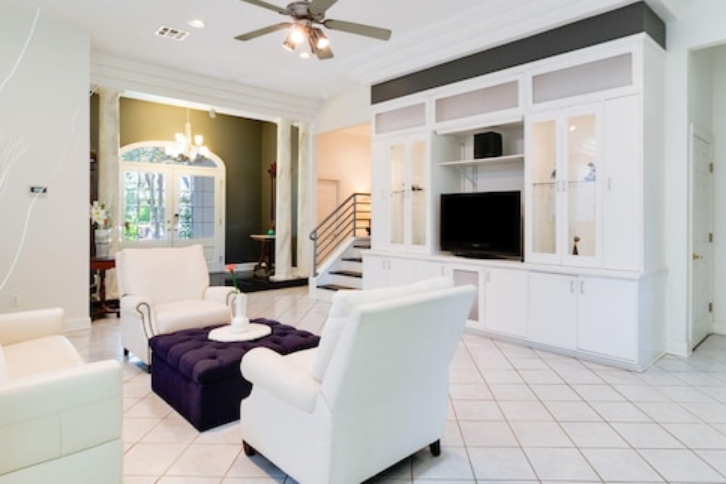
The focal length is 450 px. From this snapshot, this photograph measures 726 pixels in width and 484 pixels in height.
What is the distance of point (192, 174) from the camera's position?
32.4ft

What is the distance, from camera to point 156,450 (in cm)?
265

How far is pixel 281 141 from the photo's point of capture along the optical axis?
8175 mm

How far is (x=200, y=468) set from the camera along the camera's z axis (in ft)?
8.07

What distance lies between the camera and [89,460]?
2084 millimetres

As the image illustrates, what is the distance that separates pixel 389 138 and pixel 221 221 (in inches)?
223

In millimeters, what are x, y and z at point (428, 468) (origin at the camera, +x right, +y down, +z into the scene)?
(348, 1189, 2398)

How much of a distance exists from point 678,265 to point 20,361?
5067 mm

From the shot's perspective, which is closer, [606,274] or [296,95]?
[606,274]

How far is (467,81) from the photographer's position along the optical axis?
4.92 m

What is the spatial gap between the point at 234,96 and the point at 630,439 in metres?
6.79

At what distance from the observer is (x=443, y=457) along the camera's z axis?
2.49 m

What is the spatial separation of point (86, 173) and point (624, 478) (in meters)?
5.77

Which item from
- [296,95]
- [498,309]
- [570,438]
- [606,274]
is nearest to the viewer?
[570,438]

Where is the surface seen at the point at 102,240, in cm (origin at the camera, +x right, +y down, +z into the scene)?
(-333, -3, 598)

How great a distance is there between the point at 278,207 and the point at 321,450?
264 inches

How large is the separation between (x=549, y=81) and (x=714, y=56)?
79.9 inches

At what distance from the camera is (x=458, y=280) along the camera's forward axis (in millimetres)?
5052

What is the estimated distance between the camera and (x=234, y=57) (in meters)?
5.97

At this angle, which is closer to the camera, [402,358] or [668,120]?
[402,358]

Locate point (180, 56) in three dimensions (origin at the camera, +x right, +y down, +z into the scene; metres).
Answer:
(-2.39, -2.46, 5.98)

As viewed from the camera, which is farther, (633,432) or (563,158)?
(563,158)

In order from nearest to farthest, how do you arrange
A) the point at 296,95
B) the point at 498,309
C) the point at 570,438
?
1. the point at 570,438
2. the point at 498,309
3. the point at 296,95
